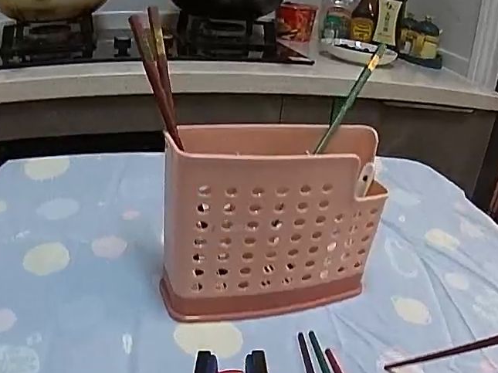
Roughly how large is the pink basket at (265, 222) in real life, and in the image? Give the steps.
Real size ≈ 15.9 cm
Opposite edges: (274, 125), (274, 313)
Size in pixels = 313 - 125 = 188 px
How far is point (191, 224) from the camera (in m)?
0.34
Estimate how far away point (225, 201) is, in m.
0.34
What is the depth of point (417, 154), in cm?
111.3
